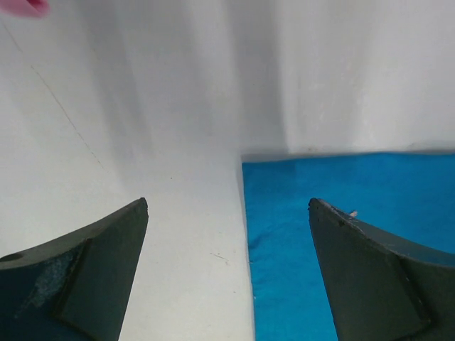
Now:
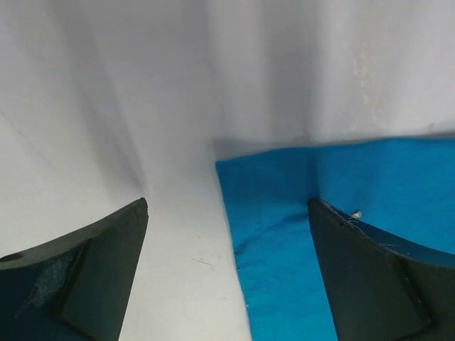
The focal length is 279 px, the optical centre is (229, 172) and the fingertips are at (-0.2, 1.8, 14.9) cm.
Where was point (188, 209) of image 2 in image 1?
[213, 207]
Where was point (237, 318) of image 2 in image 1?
[243, 312]
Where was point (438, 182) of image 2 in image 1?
[418, 189]
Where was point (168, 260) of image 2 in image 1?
[188, 254]
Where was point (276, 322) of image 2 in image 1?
[279, 315]
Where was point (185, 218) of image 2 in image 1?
[208, 215]
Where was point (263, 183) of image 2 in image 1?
[278, 185]
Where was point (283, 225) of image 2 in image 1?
[292, 223]
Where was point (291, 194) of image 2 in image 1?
[301, 195]
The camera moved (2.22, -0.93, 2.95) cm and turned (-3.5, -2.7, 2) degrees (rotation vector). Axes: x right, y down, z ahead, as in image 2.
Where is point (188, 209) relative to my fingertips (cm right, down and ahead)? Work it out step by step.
Same point in image 1: (213, 207)
Lens distortion: small
Corrected for the turn = (213, 207) rotated by (3.5, 2.7, -2) degrees = (227, 190)
Parallax in x = 227 - 188 = 39 px
Pixels from centre = 227 - 229 = -2 px
Depth = (focal length × move right - pixels from centre × move ahead) / parallax = (279 × 2.22 - (-2) × 2.95) / 39 = (619.38 - (-5.9)) / 39 = 625.28 / 39 = 16.0 cm
Right of the camera = (x - centre x) × depth / focal length = (188 - 229) × 16.0 / 279 = -2.4 cm
Down from the camera = (y - centre y) × depth / focal length = (209 - 172) × 16.0 / 279 = 2.1 cm
Offset = (right, down, depth) - fingertips = (-2.4, 2.1, 16.0) - (-0.2, 1.8, 14.9) = (-2.2, 0.3, 1.1) cm
Is that point where the fingertips would close? maybe
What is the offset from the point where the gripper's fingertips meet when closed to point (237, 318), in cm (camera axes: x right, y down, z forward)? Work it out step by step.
Same point in image 1: (243, 312)
Lens distortion: small
Corrected for the turn = (243, 312) rotated by (3.5, 2.7, -2) degrees = (260, 291)
Parallax in y = 291 - 318 = -27 px
Pixels from centre = 291 - 172 = 119 px
Depth = (focal length × move down - pixels from centre × move ahead) / parallax = (279 × (-0.93) - 119 × 2.95) / (-27) = (-259.47 - 351.05) / (-27) = -610.52 / (-27) = 22.6 cm
Right of the camera = (x - centre x) × depth / focal length = (237 - 229) × 22.6 / 279 = 0.6 cm
Down from the camera = (y - centre y) × depth / focal length = (318 - 172) × 22.6 / 279 = 11.8 cm
Offset = (right, down, depth) - fingertips = (0.6, 11.8, 22.6) - (-0.2, 1.8, 14.9) = (0.8, 10.0, 7.7) cm
Is that point where the fingertips would close? no
